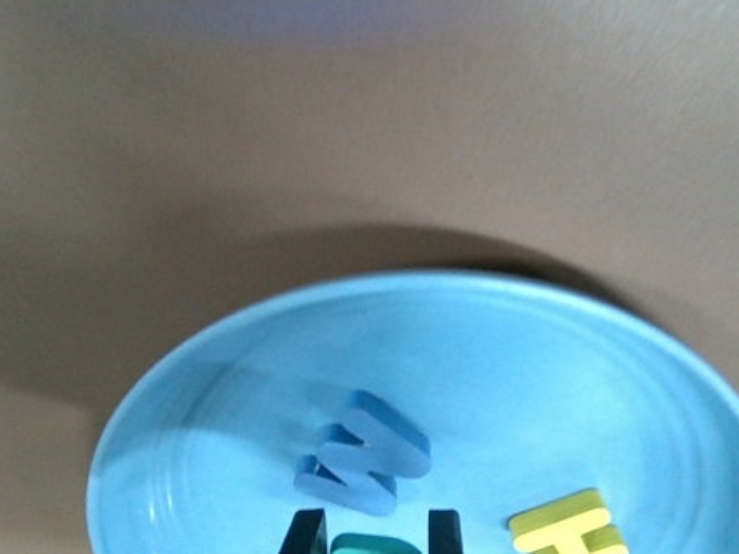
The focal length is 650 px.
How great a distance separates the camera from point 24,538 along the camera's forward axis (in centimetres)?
22.4

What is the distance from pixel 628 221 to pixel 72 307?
0.475 feet

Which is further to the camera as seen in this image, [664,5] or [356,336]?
[356,336]

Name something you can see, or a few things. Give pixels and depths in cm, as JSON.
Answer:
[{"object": "blue plate", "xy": [648, 404], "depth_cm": 17.5}]

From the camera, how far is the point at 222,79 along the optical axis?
14.5cm

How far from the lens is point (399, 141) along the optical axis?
0.148 m

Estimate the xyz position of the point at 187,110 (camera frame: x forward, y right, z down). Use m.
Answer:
(0.149, -0.040, -0.037)

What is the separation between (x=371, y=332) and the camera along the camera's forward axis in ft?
0.560

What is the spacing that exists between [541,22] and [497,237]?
5.0cm

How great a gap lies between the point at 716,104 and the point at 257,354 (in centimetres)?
12.7

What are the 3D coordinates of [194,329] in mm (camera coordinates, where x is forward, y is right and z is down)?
(177, -47, 14)

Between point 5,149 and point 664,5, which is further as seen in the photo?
point 5,149

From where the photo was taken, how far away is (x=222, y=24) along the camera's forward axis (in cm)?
13.9

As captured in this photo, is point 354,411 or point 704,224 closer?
point 704,224

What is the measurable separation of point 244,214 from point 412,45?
56mm

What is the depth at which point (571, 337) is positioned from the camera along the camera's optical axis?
16.6 cm

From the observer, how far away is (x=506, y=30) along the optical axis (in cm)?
13.5

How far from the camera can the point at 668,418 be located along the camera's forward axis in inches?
6.91
